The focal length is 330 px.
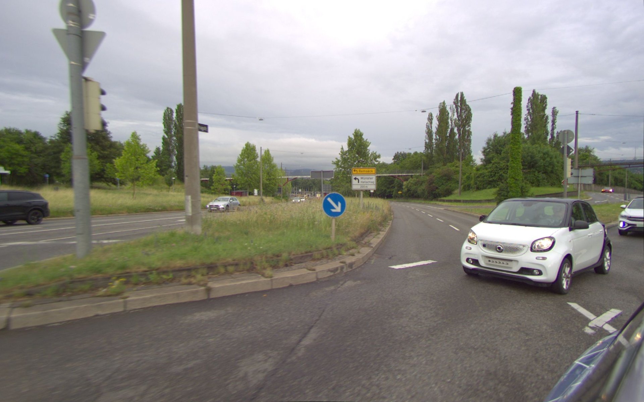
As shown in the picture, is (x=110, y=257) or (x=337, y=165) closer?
(x=110, y=257)

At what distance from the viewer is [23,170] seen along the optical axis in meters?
57.3

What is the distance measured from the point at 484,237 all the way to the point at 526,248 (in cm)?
71

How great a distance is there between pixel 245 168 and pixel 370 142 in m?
28.5

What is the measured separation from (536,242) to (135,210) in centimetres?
2829

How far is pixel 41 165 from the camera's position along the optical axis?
59249mm

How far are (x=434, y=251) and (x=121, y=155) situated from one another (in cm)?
3433

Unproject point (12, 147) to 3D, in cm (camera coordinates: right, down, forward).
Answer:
(-5183, -807, 5652)

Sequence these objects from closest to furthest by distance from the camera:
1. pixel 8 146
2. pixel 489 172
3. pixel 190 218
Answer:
pixel 190 218
pixel 489 172
pixel 8 146

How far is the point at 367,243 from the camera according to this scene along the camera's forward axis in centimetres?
902

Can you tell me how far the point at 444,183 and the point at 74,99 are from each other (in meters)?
73.4

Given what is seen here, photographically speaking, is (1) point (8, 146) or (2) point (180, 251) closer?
(2) point (180, 251)

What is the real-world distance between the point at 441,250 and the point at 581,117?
53.5 meters

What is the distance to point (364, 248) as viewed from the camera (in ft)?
27.3

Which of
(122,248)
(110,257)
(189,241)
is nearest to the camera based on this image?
(110,257)

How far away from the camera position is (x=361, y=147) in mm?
47263

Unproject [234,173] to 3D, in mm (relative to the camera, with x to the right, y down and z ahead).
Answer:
(-16910, -4577, 67599)

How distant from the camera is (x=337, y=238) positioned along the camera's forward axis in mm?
8311

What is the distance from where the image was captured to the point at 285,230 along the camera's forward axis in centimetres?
936

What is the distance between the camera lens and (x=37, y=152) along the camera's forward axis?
6415cm

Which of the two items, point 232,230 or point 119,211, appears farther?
point 119,211

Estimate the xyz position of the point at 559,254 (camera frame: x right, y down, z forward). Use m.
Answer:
(3.77, 0.87, 5.19)

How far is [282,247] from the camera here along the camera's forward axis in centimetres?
659
